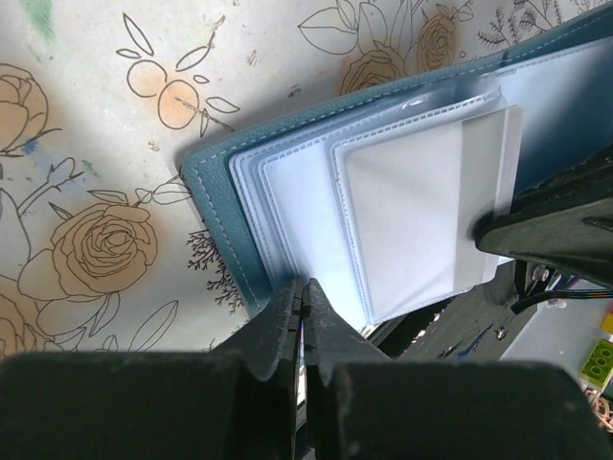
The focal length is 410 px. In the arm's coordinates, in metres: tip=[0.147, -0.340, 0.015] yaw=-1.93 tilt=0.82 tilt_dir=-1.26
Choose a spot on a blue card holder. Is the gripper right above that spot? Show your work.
Blue card holder: at (598, 24)
Going straight down, the gripper lands at: (286, 278)
Error right in the picture ≈ 0.084 m
Error up in the picture ≈ 0.087 m
Picture right, in the arm's axes = (cos(yaw), sin(yaw)) = (cos(-1.93), sin(-1.93)) = (-0.352, -0.936)
Picture up, in the arm's axes = (-sin(yaw), cos(yaw)) = (0.936, -0.352)
Move = error right × picture right + error up × picture up = 0.084 × (-0.352, -0.936) + 0.087 × (0.936, -0.352) = (0.052, -0.109) m
Target = tip + move = (0.147, -0.340) + (0.052, -0.109) = (0.199, -0.449) m
Length of the move = √(0.052² + (-0.109)²) = 0.121 m
Lined up (within 0.02 m)? 0.121 ≥ 0.02, so no
